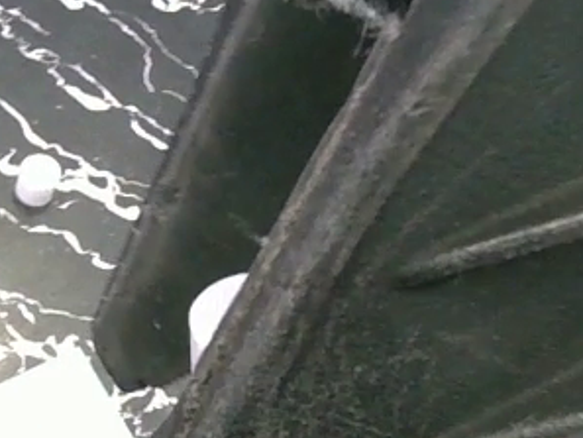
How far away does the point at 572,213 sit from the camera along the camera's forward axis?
0.284ft

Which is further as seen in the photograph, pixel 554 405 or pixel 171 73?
pixel 171 73

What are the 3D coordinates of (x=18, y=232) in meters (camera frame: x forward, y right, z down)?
(0.446, -0.143, 0.008)

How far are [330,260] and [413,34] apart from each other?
0.022 metres

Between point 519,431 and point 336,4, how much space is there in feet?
0.200

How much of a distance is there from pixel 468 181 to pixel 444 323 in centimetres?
1.5

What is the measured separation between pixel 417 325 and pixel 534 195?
0.059ft

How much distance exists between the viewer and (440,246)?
0.086 m

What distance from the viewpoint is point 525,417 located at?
0.304ft

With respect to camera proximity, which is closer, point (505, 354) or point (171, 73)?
point (505, 354)

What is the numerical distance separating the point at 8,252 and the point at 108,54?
0.152m

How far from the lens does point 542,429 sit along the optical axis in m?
0.091

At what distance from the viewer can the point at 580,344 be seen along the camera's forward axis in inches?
3.75

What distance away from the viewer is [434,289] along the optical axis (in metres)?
0.088

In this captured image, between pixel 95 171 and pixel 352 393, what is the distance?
0.416 meters

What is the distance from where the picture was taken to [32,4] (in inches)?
20.56

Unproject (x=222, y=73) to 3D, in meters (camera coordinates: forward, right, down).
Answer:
(0.117, -0.009, -0.019)

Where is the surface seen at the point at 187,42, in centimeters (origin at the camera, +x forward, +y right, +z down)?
(56.2, -6.7, -11.2)

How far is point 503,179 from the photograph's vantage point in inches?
3.40

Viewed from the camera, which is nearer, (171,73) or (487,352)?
(487,352)

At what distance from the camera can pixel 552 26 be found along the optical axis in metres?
0.083
